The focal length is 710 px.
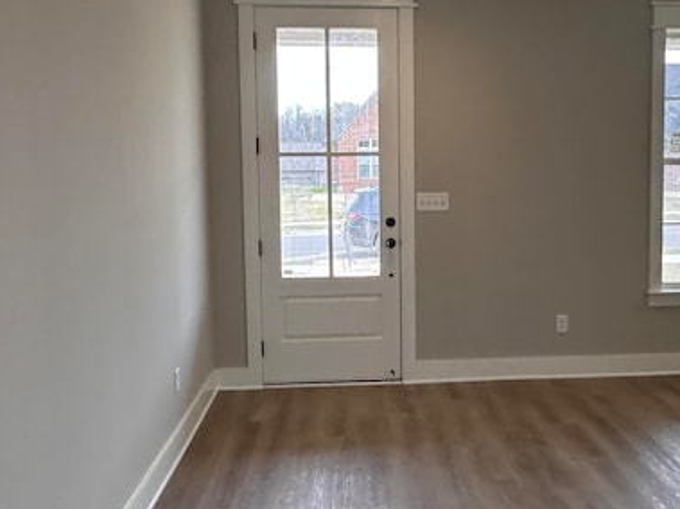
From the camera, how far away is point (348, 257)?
450cm

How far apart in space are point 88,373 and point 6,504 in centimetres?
59

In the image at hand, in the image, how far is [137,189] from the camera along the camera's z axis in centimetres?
288

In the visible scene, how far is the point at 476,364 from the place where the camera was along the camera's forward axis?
454 cm

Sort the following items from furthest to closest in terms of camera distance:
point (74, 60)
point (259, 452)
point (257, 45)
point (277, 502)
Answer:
point (257, 45) > point (259, 452) > point (277, 502) > point (74, 60)

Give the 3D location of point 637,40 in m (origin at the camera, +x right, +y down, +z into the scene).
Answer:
(1.91, -1.38, 4.30)

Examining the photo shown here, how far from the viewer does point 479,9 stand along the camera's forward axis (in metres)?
4.29

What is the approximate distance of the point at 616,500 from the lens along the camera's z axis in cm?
286

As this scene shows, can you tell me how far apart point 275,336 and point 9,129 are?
2.90m

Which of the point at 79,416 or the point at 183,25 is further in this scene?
the point at 183,25

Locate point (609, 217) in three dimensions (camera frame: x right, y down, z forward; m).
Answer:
(1.75, -0.24, 4.44)

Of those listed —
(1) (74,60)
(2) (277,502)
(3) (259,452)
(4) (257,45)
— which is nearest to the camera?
(1) (74,60)

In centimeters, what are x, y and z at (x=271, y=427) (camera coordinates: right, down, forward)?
(-35, 92, 389)

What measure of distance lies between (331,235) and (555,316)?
1.55 meters

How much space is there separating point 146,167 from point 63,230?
0.91 m

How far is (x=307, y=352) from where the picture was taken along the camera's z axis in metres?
4.57

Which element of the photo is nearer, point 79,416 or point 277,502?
point 79,416

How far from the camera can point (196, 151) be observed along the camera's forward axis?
4071mm

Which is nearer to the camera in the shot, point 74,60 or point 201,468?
point 74,60

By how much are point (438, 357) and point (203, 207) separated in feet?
5.69

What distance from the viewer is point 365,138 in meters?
4.40

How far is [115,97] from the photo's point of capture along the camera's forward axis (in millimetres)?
2606

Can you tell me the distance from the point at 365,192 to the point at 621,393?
2.00 meters
